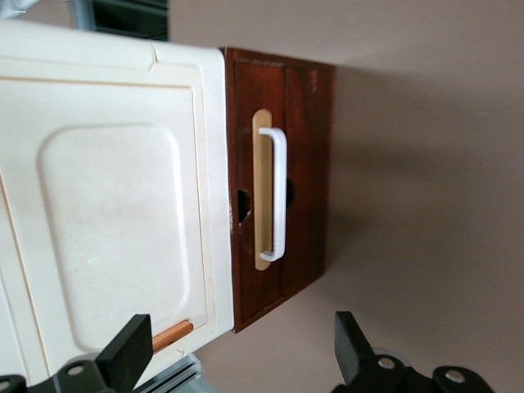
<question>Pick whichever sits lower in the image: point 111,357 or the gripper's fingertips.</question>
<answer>point 111,357</answer>
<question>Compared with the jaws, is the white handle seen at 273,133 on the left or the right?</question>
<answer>right</answer>
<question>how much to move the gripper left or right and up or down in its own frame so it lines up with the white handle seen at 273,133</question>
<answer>right by 1 in, up by 4 in</answer>
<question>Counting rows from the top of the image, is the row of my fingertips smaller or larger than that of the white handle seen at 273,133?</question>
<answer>larger</answer>
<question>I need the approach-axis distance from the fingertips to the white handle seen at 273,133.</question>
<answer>approx. 9 in</answer>
